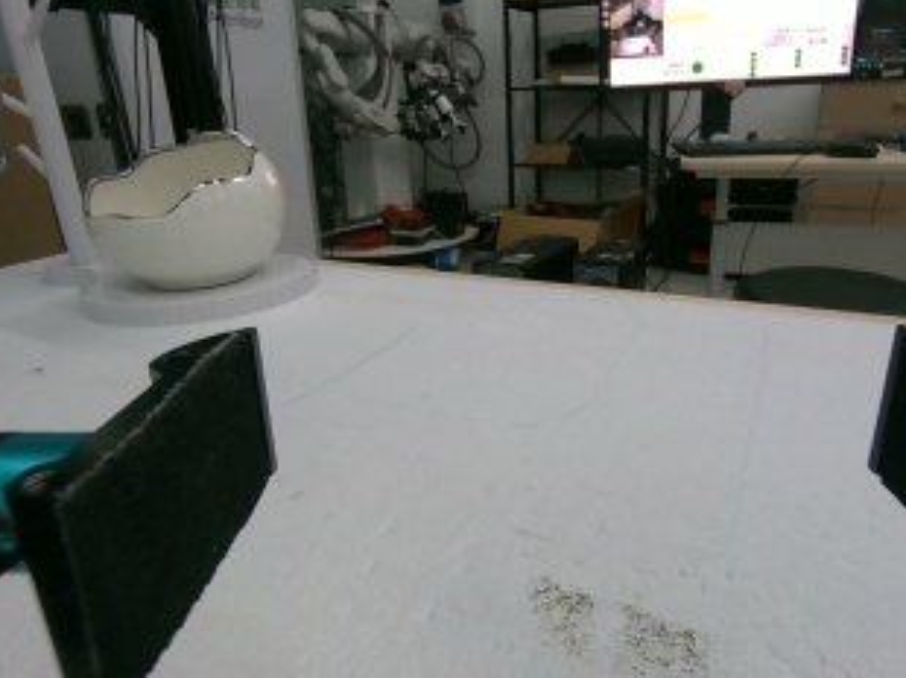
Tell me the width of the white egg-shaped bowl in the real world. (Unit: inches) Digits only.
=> 4.9
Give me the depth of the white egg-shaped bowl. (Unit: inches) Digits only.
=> 16.1
